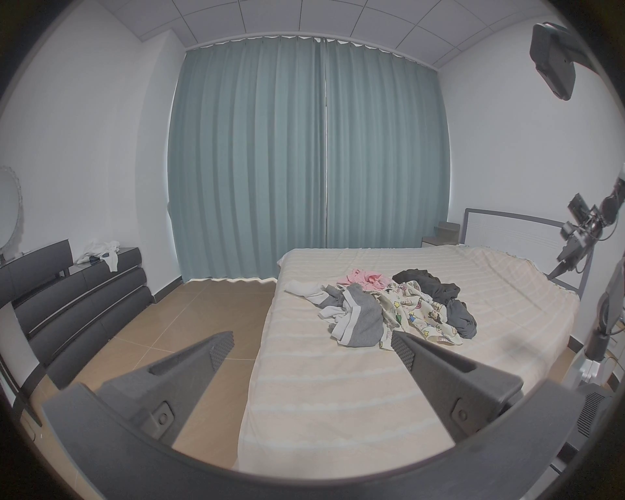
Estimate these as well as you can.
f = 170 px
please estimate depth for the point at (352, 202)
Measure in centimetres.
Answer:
Approximately 169.6 centimetres.
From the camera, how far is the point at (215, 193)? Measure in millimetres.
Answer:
1533 millimetres.
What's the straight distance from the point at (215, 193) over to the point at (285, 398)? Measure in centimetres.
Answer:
Around 179.8 centimetres.
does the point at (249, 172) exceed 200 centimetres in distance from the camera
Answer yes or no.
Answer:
no
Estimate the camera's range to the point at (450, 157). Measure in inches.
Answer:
That's 63.4 inches.
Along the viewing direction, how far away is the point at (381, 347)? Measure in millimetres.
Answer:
Close to 403 millimetres.
